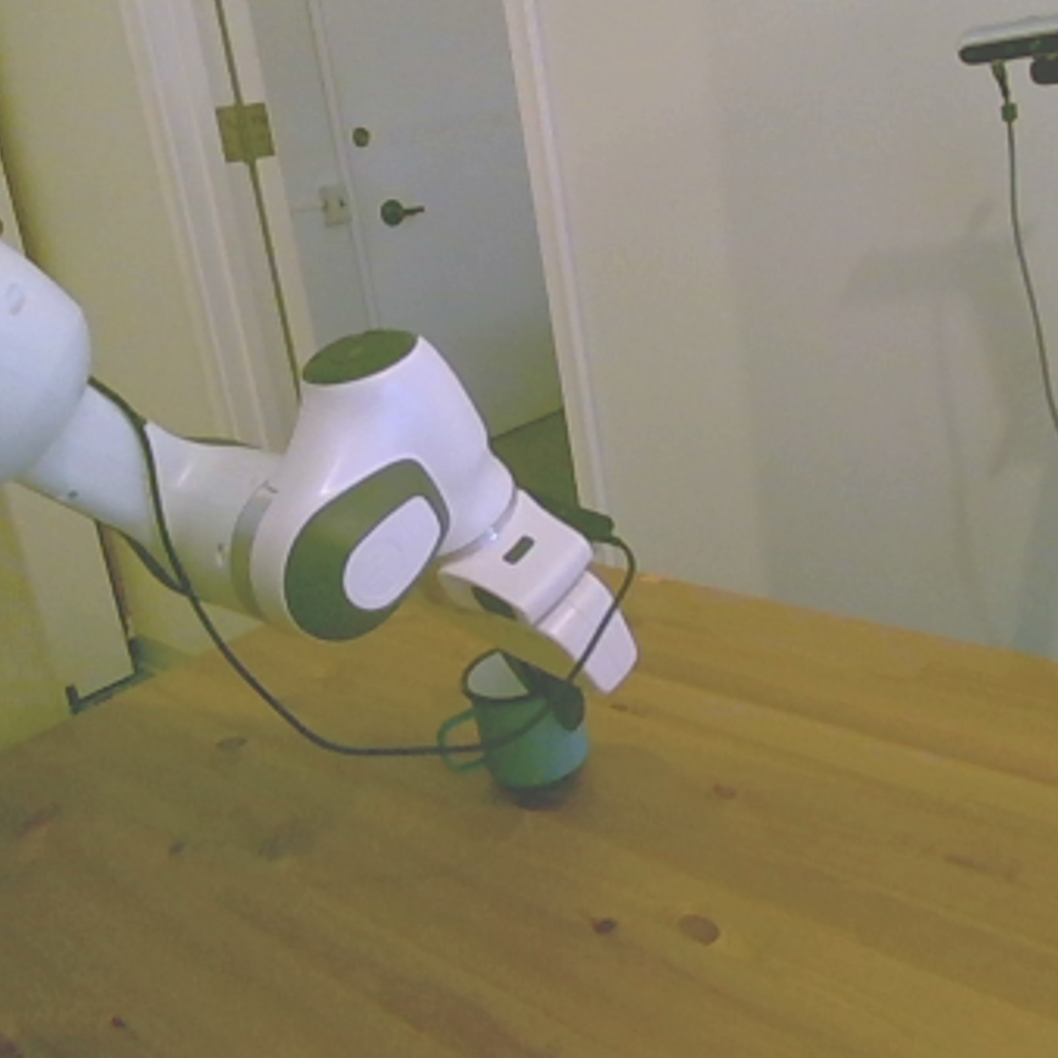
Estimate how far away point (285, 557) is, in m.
0.648
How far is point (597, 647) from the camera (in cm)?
75.8
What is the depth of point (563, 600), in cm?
75.1
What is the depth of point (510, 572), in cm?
74.2
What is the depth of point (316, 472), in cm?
66.8
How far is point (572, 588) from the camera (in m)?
0.757
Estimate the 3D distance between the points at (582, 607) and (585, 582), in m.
0.016
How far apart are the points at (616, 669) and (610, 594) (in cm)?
4.9
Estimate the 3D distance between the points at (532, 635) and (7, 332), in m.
0.390
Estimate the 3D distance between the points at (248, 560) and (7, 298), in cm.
21.4
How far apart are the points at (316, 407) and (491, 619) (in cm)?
21.3
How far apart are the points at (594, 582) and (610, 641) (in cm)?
3.9
